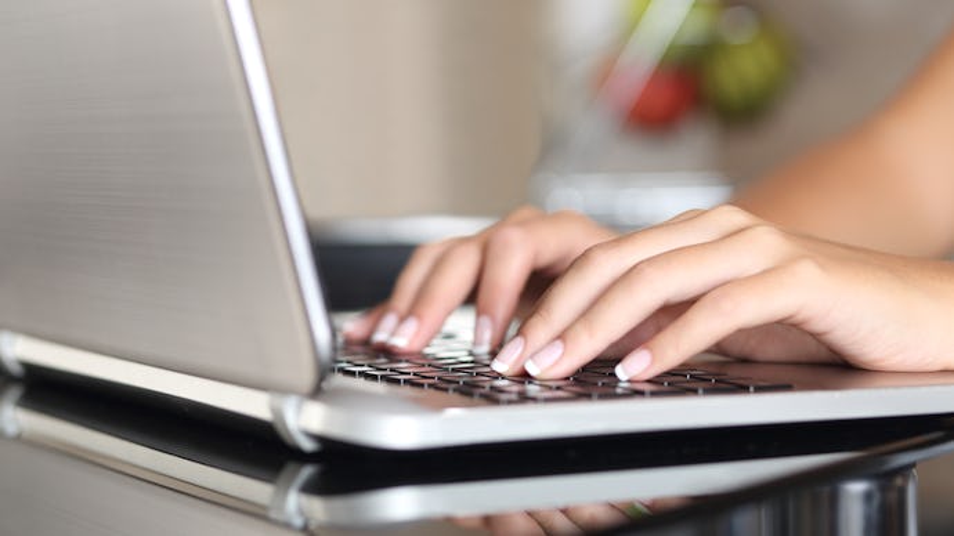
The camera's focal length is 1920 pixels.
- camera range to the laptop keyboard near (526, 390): 59 cm
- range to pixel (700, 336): 64 cm
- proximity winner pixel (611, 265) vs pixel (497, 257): pixel (611, 265)
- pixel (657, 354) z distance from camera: 63 cm
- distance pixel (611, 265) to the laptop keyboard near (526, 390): 10 cm
